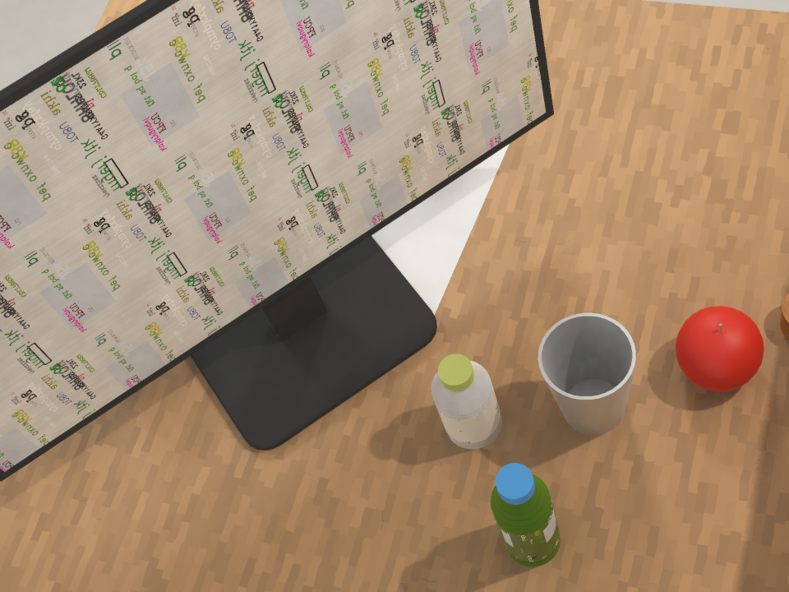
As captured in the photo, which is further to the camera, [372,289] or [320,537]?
[372,289]

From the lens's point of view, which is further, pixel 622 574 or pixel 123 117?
pixel 622 574

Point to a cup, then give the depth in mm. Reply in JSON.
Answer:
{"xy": [588, 370], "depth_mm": 1166}

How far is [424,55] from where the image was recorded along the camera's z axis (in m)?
1.051

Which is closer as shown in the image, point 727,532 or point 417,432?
point 727,532

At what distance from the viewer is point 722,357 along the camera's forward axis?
109.7cm

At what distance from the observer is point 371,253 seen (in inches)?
50.58

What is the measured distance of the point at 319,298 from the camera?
1236 mm

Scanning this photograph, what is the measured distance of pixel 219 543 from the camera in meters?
1.173

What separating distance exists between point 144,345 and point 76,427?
105mm

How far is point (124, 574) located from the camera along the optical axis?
1.177 m

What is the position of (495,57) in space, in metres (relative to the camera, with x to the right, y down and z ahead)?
(0.088, -0.209, 1.106)

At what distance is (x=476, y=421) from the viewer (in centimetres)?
112.0

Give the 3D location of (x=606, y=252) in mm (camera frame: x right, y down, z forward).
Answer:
(209, -43, 1245)

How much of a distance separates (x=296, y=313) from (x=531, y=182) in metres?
0.280

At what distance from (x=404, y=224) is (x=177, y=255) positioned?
31.8 cm

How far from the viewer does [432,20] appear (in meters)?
1.027

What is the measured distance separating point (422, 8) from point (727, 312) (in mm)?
380
